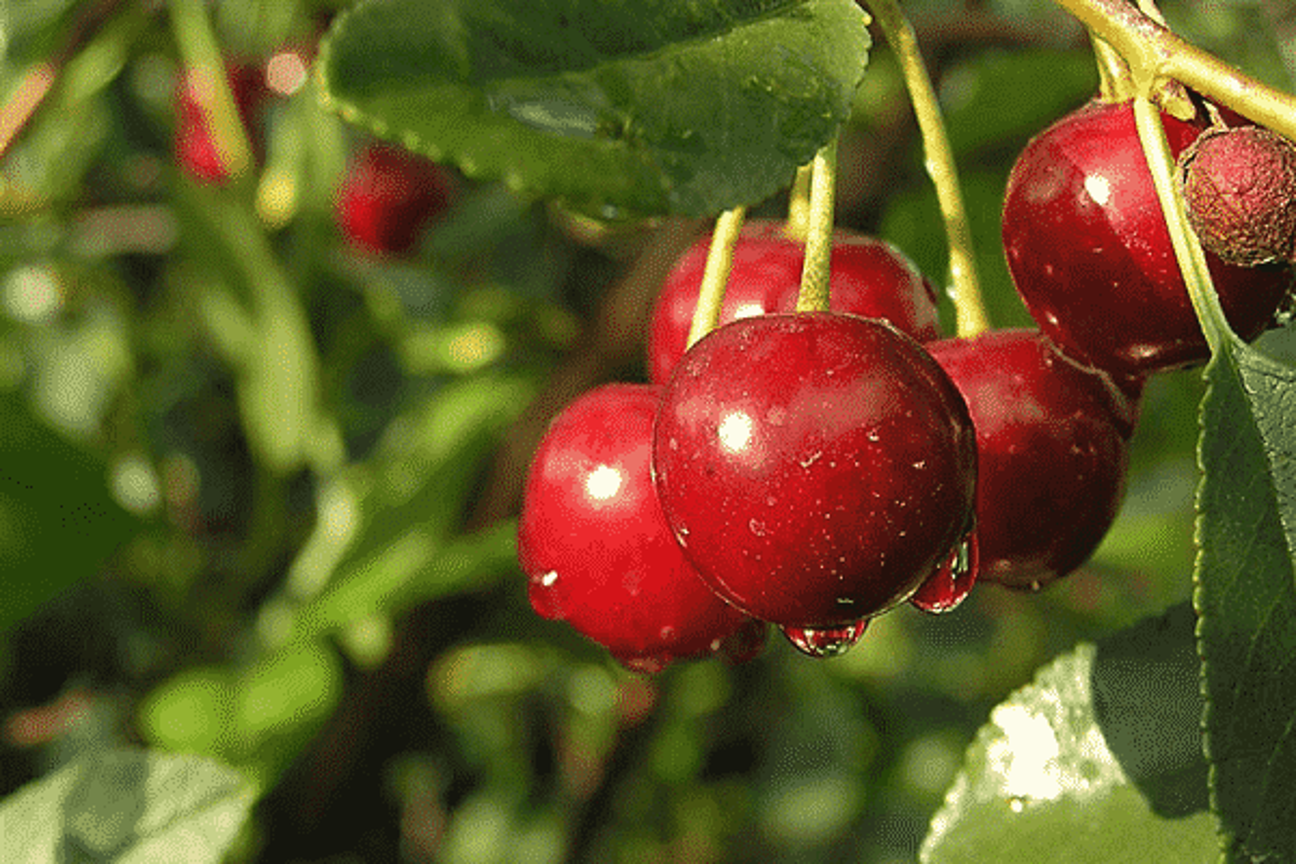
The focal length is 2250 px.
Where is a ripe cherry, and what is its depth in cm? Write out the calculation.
Location: (813, 469)
Edge pixels: (700, 340), (921, 582)
Apparent size = √((921 - 700)² + (582 - 340)²) = 328 px
Physical size ≈ 1.9 cm
Distance = focal length · physical size / apparent size = 2250 · 1.9 / 328 = 13.0 cm
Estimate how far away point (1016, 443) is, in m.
0.14
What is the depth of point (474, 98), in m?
0.12
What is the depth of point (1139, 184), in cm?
13.4
